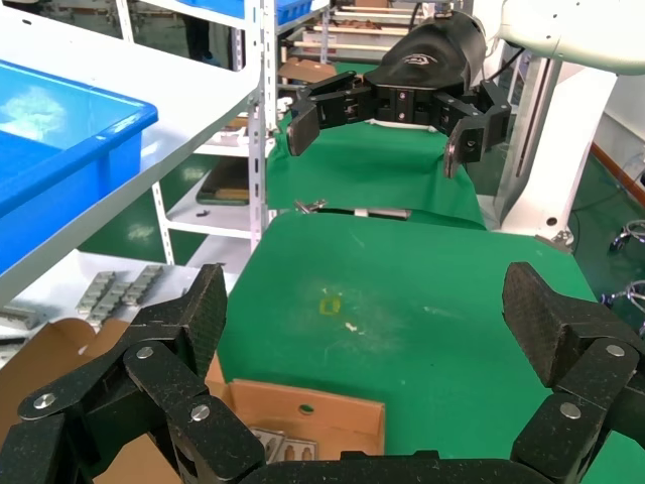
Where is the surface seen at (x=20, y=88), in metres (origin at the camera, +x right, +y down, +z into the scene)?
(-0.284, -0.145, 0.417)

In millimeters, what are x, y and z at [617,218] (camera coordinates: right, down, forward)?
(1852, -149, 2689)

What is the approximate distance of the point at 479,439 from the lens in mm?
497

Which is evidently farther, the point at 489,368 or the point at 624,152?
the point at 624,152

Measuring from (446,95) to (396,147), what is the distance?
1.052 m

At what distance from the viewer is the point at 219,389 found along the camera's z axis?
490 mm

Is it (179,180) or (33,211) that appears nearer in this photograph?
(33,211)

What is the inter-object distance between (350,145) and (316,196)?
0.621ft

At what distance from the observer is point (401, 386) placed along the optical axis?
0.558m

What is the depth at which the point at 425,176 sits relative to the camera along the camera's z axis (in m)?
1.373

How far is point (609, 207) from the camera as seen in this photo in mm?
2813

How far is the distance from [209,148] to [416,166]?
2.334ft

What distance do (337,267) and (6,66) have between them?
1.717 ft

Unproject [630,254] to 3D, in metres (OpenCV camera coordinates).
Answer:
(1.683, 0.069, 2.334)

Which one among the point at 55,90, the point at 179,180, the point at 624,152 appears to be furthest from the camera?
the point at 624,152

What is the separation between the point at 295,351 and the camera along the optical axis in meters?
0.604

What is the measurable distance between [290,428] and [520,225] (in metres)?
1.764

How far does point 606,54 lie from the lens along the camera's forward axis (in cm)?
51.4

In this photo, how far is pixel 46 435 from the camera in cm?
8.4

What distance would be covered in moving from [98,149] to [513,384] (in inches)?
21.45

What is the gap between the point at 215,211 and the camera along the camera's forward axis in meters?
1.843

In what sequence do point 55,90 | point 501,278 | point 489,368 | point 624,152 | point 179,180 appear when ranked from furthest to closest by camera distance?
point 624,152 > point 179,180 > point 501,278 > point 489,368 > point 55,90

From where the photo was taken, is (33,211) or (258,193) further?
(258,193)
